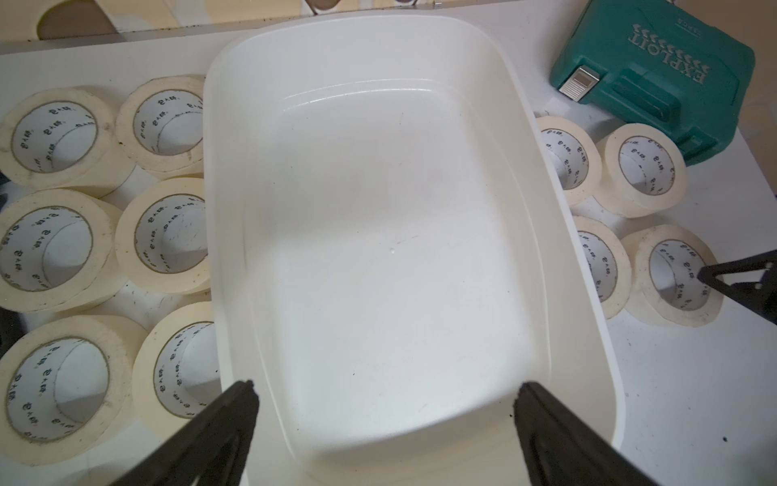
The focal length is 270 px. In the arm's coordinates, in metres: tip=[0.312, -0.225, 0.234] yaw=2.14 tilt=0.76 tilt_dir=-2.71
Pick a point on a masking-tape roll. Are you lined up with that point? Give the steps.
Masking-tape roll: at (670, 299)
Where the gripper would land, going straight down: (362, 347)
Gap right in the image ≈ 0.384 m
Gap up in the image ≈ 0.050 m
Image right, in the arm's axes = (cos(yaw), sin(yaw)) = (cos(2.14), sin(2.14)) = (-0.539, 0.842)
Image up, in the arm's axes = (-sin(yaw), cos(yaw)) = (-0.842, -0.539)
Move = gap right × image right + gap up × image up = 0.384 × (-0.539, 0.842) + 0.050 × (-0.842, -0.539) = (-0.249, 0.296) m
New position = tip + move = (0.312, -0.225) + (-0.249, 0.296) = (0.063, 0.071) m
Distance to move = √((-0.249)² + 0.296²) = 0.387 m
Lined up (within 0.02 m)? 0.387 ≥ 0.02, so no
